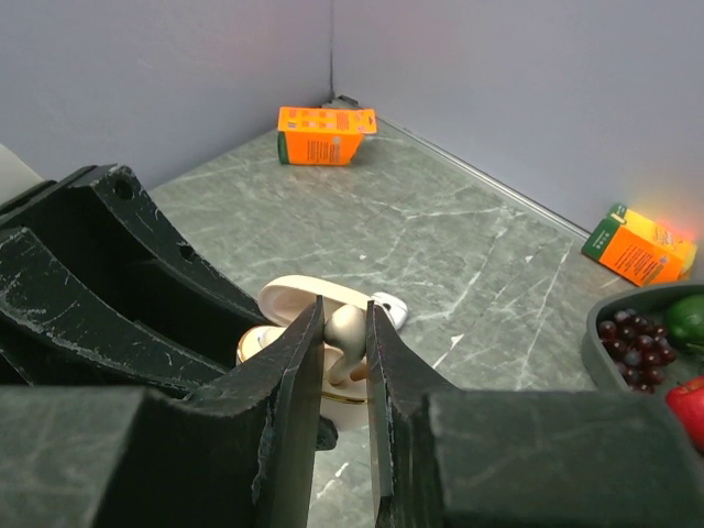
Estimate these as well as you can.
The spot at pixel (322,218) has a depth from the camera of 67.7 centimetres.
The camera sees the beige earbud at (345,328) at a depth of 13.8 centimetres.
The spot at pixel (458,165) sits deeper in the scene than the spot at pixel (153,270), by 63.1 centimetres.
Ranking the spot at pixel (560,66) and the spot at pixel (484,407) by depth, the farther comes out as the spot at pixel (560,66).
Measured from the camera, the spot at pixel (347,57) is 85.9 centimetres away.
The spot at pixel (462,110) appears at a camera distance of 75.5 centimetres.
